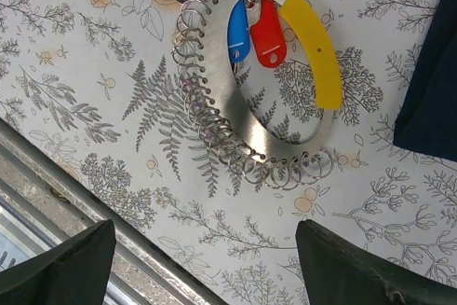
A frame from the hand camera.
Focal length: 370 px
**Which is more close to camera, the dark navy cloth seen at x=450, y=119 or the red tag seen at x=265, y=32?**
The dark navy cloth is closest.

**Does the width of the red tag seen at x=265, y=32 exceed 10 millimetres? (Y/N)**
Y

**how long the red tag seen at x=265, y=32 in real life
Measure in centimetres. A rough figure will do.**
Estimated 4 centimetres.

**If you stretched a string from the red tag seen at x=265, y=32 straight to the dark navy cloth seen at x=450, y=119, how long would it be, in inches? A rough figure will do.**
Roughly 5 inches in a straight line.

